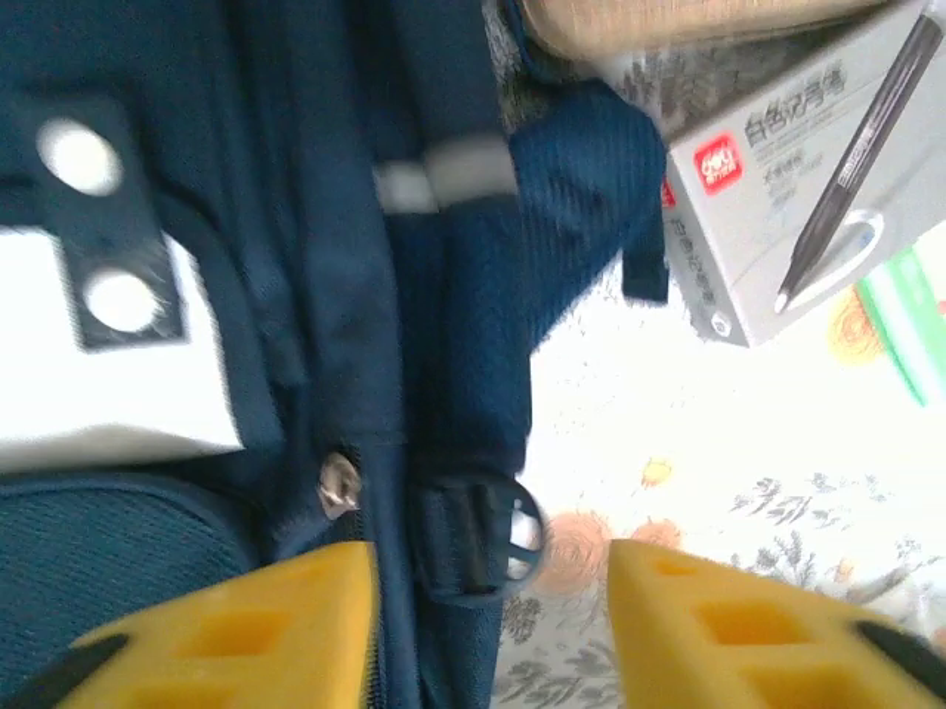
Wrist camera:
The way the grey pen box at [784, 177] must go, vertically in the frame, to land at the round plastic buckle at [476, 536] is down.
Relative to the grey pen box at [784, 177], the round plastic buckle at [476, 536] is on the left in the image.
